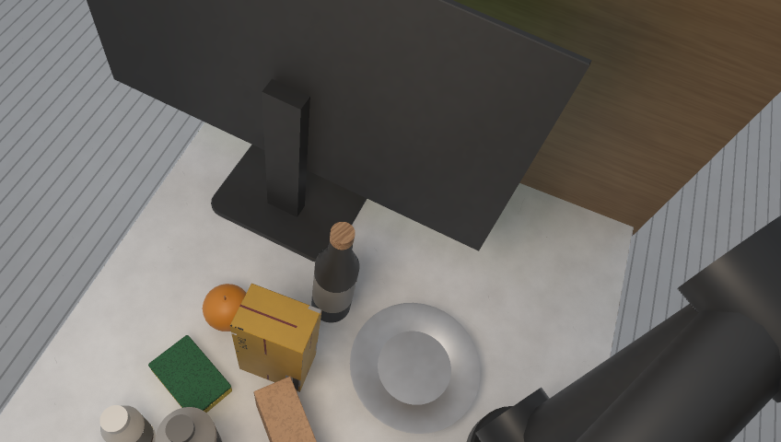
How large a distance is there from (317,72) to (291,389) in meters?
0.40

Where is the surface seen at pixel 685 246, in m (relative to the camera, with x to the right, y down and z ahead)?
(0.933, 0.080, 1.944)

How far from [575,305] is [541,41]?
0.55 m

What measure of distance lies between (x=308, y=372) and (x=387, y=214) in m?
0.30

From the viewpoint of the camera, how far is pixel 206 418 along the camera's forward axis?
0.73 metres

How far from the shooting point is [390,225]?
3.370 ft

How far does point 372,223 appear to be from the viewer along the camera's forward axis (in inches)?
40.31

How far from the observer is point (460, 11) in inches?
22.95

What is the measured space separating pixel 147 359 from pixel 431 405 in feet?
1.33

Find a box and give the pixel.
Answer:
(275, 335)

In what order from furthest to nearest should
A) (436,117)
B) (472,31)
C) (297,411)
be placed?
1. (297,411)
2. (436,117)
3. (472,31)

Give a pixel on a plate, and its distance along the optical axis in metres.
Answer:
(414,367), 0.908 metres

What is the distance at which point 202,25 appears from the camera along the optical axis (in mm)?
761

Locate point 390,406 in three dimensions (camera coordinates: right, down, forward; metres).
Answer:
(0.001, 0.262, 0.869)

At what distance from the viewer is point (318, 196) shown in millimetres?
1022

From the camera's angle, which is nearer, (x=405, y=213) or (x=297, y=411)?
(x=297, y=411)

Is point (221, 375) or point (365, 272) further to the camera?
point (365, 272)

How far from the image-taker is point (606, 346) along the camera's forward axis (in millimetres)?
975

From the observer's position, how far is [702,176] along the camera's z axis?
2.10 meters
